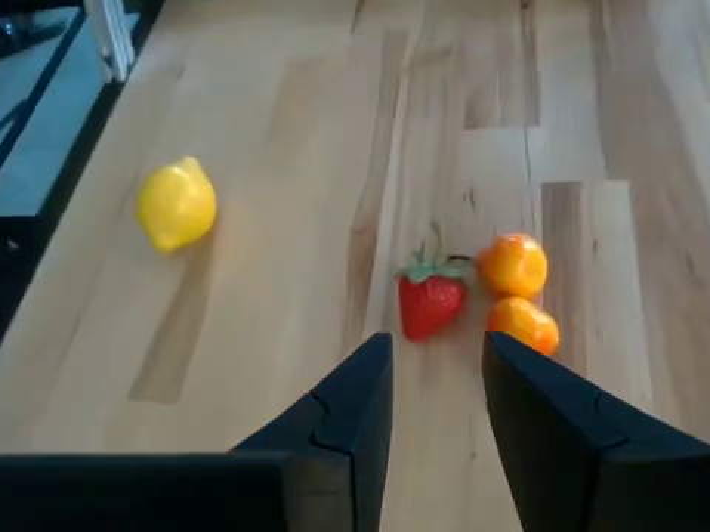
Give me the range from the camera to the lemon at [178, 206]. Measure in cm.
27.4 cm
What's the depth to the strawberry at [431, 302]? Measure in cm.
21.3 cm
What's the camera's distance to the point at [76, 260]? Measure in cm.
32.1 cm
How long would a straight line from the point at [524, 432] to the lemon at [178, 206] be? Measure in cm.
24.1 cm
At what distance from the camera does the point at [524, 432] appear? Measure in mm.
77 mm
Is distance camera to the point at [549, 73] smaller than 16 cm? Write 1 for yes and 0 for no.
0
